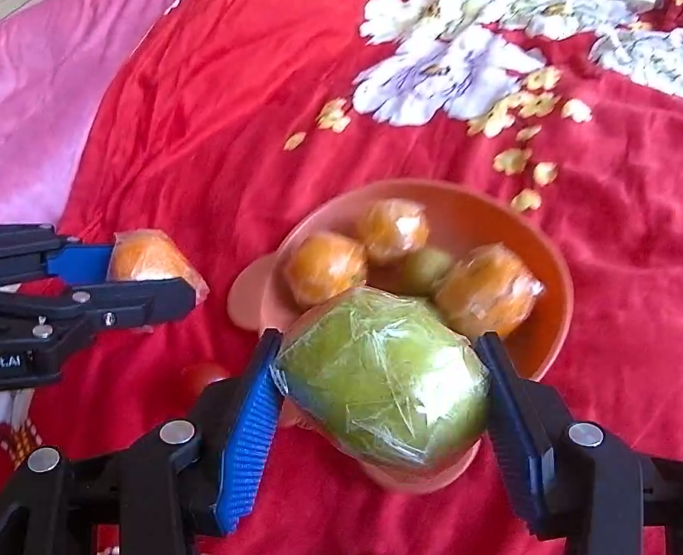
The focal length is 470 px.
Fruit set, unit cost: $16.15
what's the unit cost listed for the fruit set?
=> $16.15
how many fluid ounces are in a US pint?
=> There are 16 US fluid ounces in a US pint.
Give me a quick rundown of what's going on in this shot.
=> A gripper is holding a plastic-wrapped green item over an orange bowl with several wrapped orange items and a small greenish round one in it. A second gripper at the left holds another wrapped orange item. It's all set on a red cloth with a floral pattern.
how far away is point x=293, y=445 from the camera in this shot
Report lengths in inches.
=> 7.8 inches.
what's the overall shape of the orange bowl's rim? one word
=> Round
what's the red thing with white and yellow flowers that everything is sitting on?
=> A floral cloth
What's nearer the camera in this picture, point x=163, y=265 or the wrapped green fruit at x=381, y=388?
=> The wrapped green fruit at x=381, y=388.
